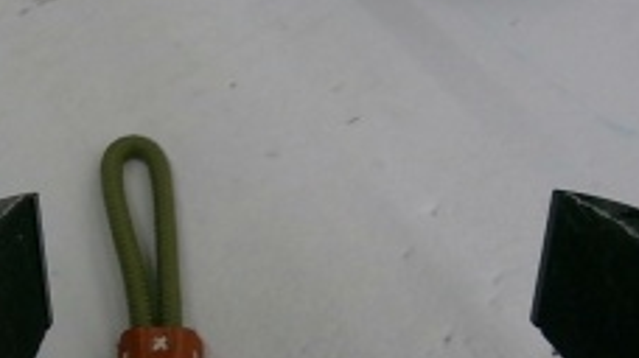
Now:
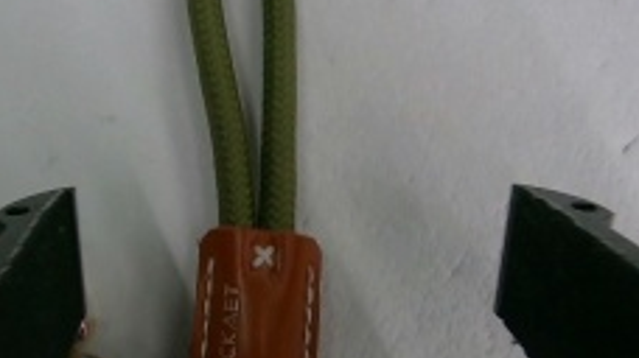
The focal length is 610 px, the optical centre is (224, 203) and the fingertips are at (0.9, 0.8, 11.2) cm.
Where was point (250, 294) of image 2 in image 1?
out of view
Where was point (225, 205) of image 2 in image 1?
[133, 315]
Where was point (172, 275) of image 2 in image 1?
out of view
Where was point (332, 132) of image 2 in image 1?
[206, 267]
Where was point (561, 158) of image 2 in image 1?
[364, 266]
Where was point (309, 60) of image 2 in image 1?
[186, 222]
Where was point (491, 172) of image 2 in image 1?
[317, 281]
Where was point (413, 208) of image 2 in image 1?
[267, 311]
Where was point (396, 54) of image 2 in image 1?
[244, 213]
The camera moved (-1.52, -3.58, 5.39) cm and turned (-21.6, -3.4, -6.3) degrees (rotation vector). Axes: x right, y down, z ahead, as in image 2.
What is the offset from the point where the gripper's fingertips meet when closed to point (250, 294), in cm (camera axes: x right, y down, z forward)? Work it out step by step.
In image 1: out of view, so can't triangulate
Estimated depth ≈ 11.0 cm
Right of the camera = (x - centre x) · depth / focal length = (250 - 224) · 11.0 / 610 = 0.5 cm
Down from the camera = (y - centre y) · depth / focal length = (294 - 203) · 11.0 / 610 = 1.6 cm
From the fingertips = (right, down, depth) - fingertips = (0.5, 1.6, 11.0) - (0.9, 0.8, 11.2) = (-0.4, 0.8, -0.2) cm
Between the fingers? yes
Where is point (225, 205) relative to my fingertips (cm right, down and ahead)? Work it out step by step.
In image 1: (133, 315)
Lens distortion: small
With the camera's turn undone = (133, 315) rotated by (21.6, 3.4, 6.3) degrees = (171, 74)
Disparity in y = 74 - 205 = -131 px
Pixels from centre = 74 - 203 = -129 px
Depth = (focal length · move down - pixels from centre · move ahead) / disparity = (610 · (-3.58) - (-129) · 5.39) / (-131) = (-2183.8 - (-695.31)) / (-131) = -1488.49 / (-131) = 11.4 cm
Right of the camera = (x - centre x) · depth / focal length = (225 - 224) · 11.4 / 610 = 0.0 cm
Down from the camera = (y - centre y) · depth / focal length = (205 - 203) · 11.4 / 610 = 0.0 cm
From the fingertips = (right, down, depth) - fingertips = (0.0, 0.0, 11.4) - (0.9, 0.8, 11.2) = (-0.9, -0.8, 0.2) cm
Between the fingers? yes
